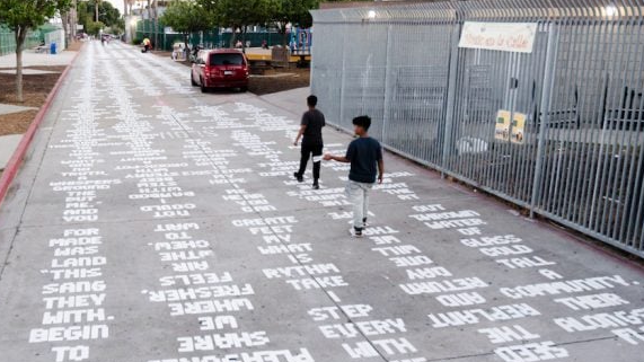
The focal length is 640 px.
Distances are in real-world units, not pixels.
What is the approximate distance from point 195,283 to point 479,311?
3.02m

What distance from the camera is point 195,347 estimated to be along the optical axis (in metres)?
5.74

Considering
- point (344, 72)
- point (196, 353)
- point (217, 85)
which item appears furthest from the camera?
point (217, 85)

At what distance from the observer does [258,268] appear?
25.2 feet

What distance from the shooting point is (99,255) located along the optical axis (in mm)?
7818

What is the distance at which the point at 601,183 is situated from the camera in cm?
901

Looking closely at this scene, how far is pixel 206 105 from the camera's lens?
2298 centimetres

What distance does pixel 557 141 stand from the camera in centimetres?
979

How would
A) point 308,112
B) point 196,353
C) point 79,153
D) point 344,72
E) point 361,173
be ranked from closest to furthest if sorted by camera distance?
point 196,353 < point 361,173 < point 308,112 < point 79,153 < point 344,72

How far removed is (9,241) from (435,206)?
6498 millimetres

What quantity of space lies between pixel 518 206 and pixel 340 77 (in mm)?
8185

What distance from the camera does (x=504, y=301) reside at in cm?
717

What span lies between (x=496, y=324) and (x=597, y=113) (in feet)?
12.2

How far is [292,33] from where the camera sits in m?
59.5

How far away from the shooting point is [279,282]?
7315mm

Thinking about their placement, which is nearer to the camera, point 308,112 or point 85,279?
point 85,279

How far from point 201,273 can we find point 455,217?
173 inches

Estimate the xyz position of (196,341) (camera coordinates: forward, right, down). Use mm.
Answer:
(5867, -1162, 1485)

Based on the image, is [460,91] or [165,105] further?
[165,105]

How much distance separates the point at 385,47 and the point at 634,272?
322 inches

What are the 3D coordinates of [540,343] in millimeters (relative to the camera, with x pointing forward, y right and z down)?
(6286, 1970, 1489)

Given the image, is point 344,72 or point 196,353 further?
point 344,72

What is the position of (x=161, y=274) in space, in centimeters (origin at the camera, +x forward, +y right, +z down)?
(734, -187, 110)
